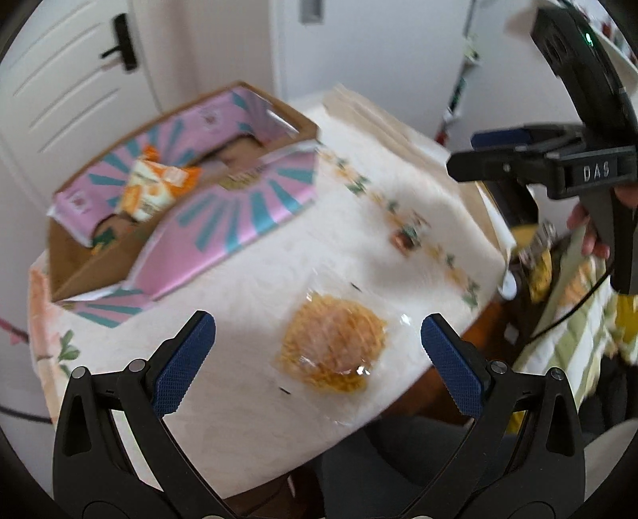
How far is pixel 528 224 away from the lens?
2.110 feet

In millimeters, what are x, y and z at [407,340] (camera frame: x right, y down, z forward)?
(84, 91, 210)

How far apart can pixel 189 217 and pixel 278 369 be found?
0.151 meters

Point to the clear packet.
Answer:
(333, 347)

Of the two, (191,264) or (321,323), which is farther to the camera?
(191,264)

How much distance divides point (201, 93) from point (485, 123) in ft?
4.491

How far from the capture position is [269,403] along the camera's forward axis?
17.8 centimetres

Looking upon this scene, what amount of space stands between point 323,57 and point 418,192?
0.983 ft

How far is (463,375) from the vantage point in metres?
0.066

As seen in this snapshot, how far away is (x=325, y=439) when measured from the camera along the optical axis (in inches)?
6.37

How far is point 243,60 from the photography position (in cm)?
37.7

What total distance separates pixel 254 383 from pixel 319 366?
6.4cm

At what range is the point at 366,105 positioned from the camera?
0.341 m

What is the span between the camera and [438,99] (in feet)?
2.419

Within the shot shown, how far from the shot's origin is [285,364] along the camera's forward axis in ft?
0.603

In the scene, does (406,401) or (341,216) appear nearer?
(341,216)

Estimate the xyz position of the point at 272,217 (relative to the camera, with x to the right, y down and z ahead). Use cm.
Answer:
(-5.1, -3.0, 26.5)

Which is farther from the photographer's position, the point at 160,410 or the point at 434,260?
the point at 434,260
